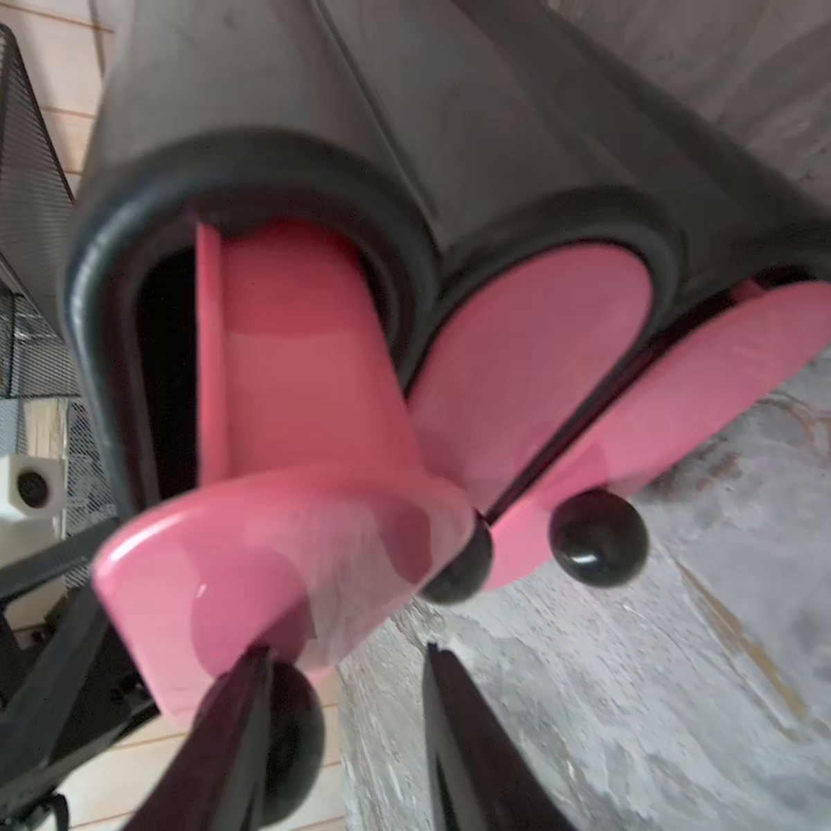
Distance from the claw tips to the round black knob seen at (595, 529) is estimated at 10.0 centimeters.
